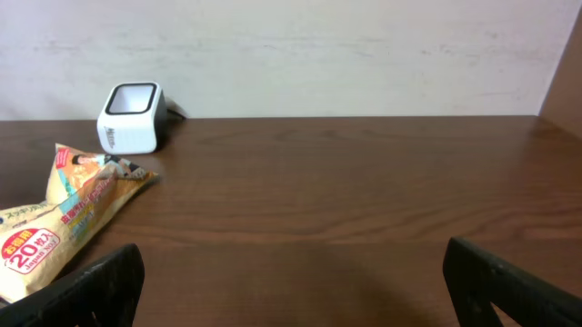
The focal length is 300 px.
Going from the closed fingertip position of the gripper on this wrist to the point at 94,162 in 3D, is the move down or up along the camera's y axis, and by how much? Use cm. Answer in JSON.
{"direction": "up", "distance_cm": 3.5}

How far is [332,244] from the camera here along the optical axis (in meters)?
0.317

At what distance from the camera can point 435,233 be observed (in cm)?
32.9

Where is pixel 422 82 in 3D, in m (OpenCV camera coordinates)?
(0.268, -0.160, 0.586)

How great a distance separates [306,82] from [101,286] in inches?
21.63

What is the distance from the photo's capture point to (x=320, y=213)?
36.1 cm

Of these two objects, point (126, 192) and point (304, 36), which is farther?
point (304, 36)

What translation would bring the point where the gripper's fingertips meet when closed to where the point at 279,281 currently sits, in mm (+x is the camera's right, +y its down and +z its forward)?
(-8, 78, 183)

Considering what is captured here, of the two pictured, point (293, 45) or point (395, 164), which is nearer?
point (395, 164)

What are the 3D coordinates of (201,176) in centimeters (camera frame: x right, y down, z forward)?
(-12.7, 2.1, 43.1)

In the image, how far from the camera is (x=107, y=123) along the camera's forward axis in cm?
46.0

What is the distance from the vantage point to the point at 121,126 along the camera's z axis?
0.460 m

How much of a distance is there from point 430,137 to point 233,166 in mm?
356

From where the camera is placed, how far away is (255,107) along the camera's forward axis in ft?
1.991

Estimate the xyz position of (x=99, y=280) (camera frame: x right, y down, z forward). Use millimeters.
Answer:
(-47, 30, 73)

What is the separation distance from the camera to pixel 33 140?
21.09 inches

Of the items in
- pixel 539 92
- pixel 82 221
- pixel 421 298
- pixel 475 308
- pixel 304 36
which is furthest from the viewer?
pixel 539 92

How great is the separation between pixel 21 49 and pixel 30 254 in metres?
0.494

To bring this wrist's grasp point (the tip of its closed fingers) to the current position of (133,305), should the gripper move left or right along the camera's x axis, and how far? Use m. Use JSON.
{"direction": "left", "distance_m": 0.046}

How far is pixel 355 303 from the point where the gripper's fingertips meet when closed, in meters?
0.195

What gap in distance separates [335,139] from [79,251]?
1.309 ft

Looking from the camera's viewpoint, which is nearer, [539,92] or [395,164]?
[395,164]

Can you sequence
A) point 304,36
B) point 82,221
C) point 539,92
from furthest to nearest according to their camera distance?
point 539,92
point 304,36
point 82,221

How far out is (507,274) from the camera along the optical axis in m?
0.069

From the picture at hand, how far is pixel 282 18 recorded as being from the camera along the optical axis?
0.524m

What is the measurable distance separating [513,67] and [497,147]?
7.79 inches

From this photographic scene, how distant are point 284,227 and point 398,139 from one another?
11.75 inches
